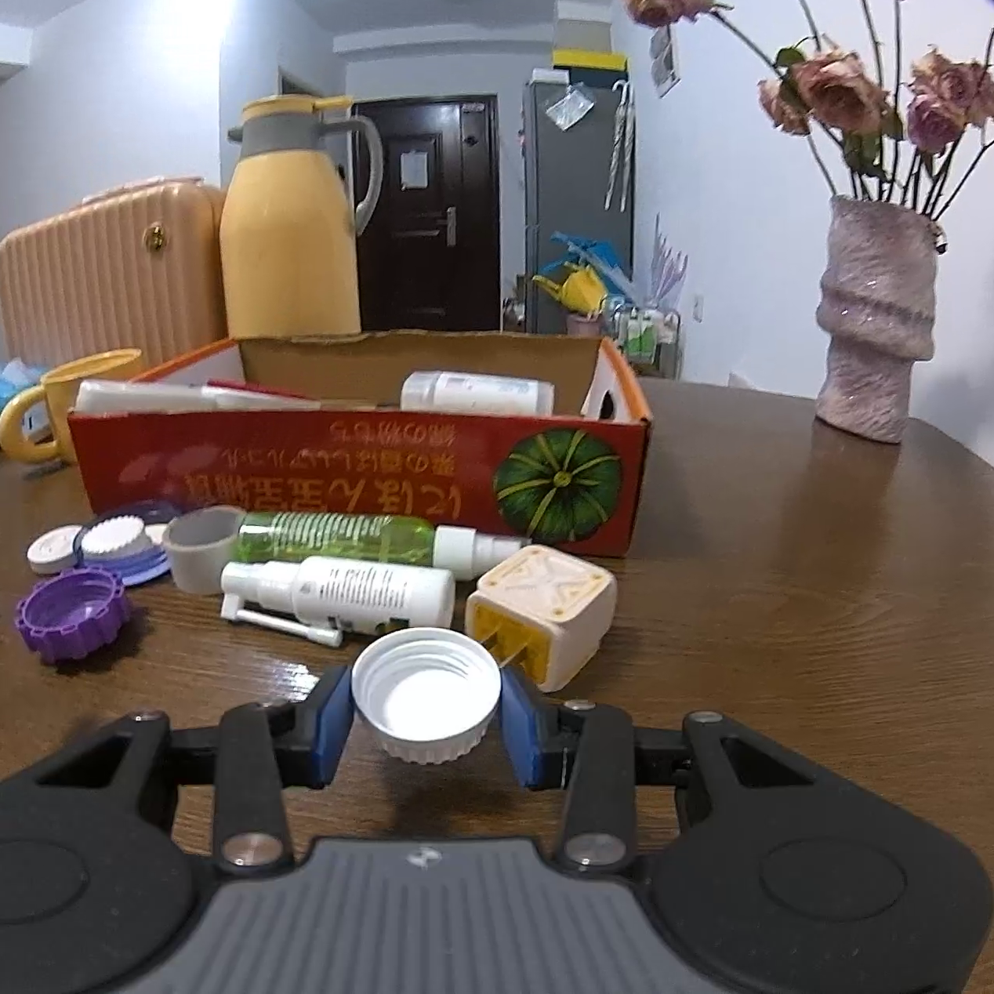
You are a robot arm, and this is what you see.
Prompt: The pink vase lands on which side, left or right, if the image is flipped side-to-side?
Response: Left

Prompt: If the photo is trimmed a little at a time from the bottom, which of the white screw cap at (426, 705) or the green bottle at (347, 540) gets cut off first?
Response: The white screw cap

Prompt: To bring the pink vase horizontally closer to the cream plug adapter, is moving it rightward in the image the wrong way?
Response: Yes

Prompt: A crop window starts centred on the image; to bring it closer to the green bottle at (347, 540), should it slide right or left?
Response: Left

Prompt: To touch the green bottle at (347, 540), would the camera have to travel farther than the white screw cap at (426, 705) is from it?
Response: Yes

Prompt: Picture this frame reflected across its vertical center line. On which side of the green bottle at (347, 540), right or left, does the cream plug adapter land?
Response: Left

